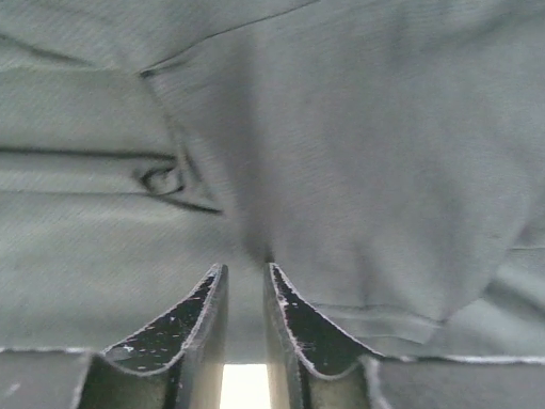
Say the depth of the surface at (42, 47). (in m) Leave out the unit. 0.129
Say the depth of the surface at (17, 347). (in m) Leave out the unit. 0.175
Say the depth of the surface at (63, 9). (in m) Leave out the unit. 0.125
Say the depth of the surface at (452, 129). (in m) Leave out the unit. 0.155
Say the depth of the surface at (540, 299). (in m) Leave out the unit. 0.185
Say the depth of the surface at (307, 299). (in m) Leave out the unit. 0.180
